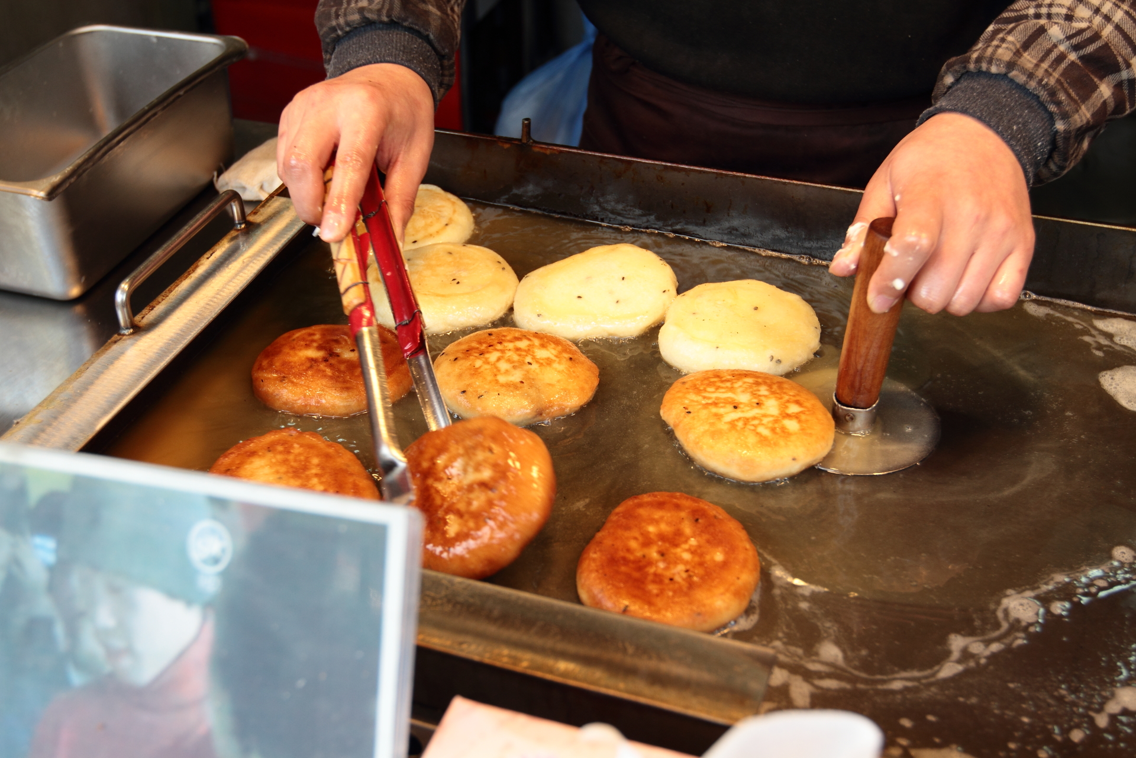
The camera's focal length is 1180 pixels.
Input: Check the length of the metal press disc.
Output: ~3.6 in
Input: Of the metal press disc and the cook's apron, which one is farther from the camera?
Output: the cook's apron
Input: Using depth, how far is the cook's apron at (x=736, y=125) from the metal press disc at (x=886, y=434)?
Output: ~12.4 in
